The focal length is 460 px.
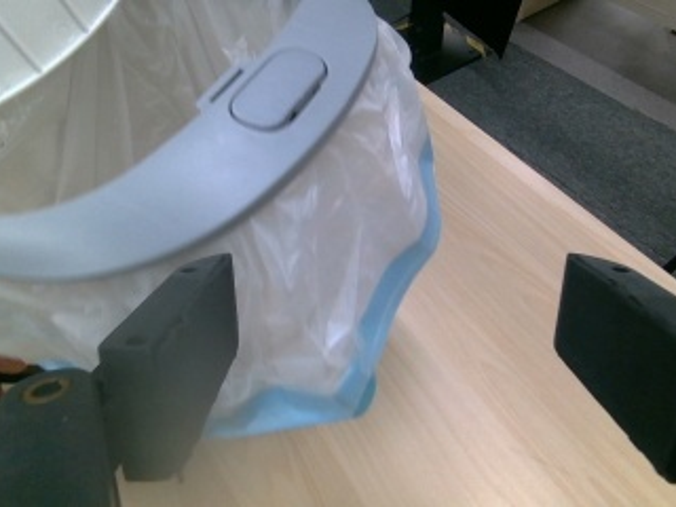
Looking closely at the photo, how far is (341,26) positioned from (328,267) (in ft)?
0.302

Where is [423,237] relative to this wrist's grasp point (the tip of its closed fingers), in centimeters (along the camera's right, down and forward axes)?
(2.6, -1.4, 9.8)

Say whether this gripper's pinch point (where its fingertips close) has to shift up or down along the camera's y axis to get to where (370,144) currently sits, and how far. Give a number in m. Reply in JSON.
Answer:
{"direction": "up", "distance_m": 0.048}

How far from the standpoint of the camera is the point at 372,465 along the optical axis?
314mm

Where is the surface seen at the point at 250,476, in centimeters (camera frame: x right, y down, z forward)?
(-6.0, 15.4, 31.8)

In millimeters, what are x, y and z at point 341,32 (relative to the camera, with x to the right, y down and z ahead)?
(1, -83, 172)

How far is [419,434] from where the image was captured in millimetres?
323

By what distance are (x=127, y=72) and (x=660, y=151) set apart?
4.807 ft

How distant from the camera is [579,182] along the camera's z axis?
1242 millimetres

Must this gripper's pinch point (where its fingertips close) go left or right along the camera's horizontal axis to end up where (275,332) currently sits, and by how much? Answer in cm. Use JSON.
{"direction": "left", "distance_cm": 3.6}

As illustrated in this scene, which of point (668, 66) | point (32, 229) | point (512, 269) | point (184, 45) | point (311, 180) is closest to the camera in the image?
point (32, 229)

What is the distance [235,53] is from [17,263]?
0.604 feet

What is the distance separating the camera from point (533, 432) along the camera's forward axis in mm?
316

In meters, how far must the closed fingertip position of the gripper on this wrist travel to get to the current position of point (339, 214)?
0.064

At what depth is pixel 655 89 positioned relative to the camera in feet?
4.692

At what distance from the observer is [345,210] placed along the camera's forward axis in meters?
0.174

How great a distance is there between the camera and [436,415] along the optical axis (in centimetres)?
32.9

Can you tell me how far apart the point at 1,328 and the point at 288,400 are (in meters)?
0.118

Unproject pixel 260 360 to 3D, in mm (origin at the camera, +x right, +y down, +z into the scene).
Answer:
(-32, 44, 192)

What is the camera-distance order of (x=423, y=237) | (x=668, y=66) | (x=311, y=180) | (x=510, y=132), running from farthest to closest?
(x=668, y=66) → (x=510, y=132) → (x=423, y=237) → (x=311, y=180)

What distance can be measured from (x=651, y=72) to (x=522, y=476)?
1.671 metres

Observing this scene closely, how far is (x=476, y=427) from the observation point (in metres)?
0.321

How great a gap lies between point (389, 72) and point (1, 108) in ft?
0.584

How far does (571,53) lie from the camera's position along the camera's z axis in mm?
1563

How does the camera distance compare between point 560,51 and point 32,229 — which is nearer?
point 32,229

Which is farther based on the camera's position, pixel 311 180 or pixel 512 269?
pixel 512 269
